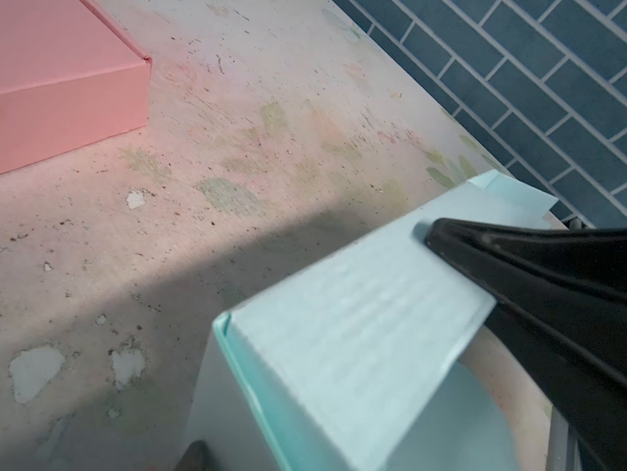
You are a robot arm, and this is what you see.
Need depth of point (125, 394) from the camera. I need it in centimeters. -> 12.4 cm.
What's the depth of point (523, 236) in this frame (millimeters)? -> 113 mm.
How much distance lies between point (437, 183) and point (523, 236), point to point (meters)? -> 0.314 m.
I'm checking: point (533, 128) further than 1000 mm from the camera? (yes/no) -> No.
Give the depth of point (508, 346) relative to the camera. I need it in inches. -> 3.9 in.
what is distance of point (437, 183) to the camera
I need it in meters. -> 0.412 m.
